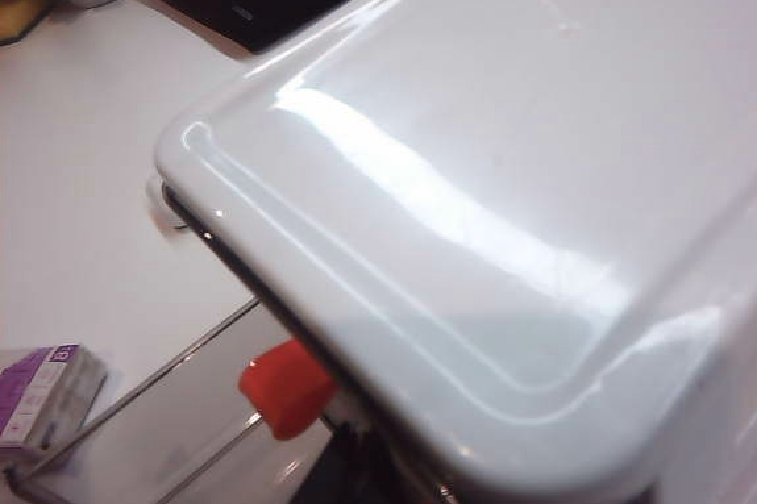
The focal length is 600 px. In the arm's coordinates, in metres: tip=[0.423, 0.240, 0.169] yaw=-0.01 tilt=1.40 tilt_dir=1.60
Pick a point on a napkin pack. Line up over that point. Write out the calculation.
Napkin pack: at (41, 392)
Where the gripper would land: (362, 449)
Error right in the image ≈ -0.203 m
Error up in the image ≈ 0.107 m
Image right, in the arm's axes = (cos(yaw), sin(yaw)) = (cos(-0.01), sin(-0.01)) = (1.000, -0.010)
Image up, in the arm's axes = (-sin(yaw), cos(yaw)) = (0.010, 1.000)
Move = error right * image right + error up * image up = -0.203 * (1.000, -0.010) + 0.107 * (0.010, 1.000) = (-0.202, 0.109) m
New position = tip + move = (0.423, 0.240) + (-0.202, 0.109) = (0.221, 0.349) m
Length of the move = sqrt((-0.202)^2 + 0.109^2) = 0.230 m
Lined up before moving (within 0.02 m)? 0.230 >= 0.02, so no
